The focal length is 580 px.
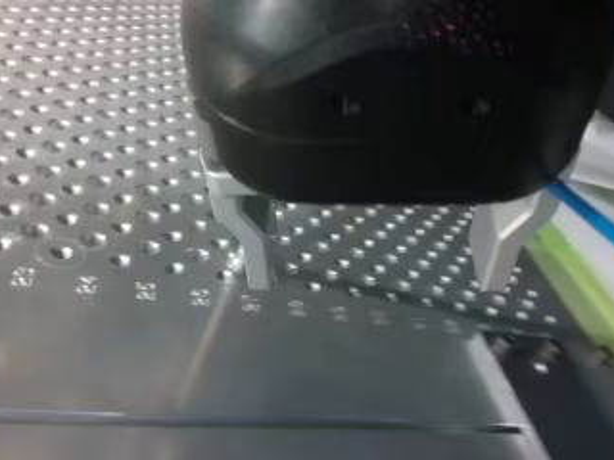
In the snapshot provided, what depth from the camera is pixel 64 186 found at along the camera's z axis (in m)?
0.25

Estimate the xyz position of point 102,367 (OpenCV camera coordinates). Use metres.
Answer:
(-0.063, 0.043, 0.184)

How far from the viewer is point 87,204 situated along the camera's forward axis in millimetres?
243

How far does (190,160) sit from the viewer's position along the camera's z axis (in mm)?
297

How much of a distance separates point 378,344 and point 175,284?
0.09 metres

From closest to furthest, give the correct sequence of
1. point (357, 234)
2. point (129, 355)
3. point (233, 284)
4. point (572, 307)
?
point (129, 355) → point (233, 284) → point (357, 234) → point (572, 307)

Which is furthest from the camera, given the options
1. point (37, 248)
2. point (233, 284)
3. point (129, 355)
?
point (233, 284)

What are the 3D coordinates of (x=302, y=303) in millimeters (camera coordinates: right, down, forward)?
(-2, 31, 242)

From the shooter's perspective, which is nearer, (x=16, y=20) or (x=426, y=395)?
(x=426, y=395)

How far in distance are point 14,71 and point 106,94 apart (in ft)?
0.14

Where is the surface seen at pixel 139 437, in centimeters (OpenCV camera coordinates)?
(-4.8, 6.0, 16.9)

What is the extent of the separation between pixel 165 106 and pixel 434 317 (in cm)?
18.8

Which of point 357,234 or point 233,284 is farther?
point 357,234

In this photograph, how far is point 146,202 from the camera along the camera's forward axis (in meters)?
0.26

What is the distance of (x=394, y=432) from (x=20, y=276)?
13.9 cm

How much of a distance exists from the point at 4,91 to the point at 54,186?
7.5cm

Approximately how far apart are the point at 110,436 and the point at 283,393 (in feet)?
0.19

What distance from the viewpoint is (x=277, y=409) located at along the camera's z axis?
195mm

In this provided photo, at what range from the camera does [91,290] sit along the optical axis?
0.21m

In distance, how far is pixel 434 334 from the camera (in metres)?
0.26

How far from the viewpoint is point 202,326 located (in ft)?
0.69

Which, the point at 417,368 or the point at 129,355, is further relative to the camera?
the point at 417,368

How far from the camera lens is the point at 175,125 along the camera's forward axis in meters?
0.32
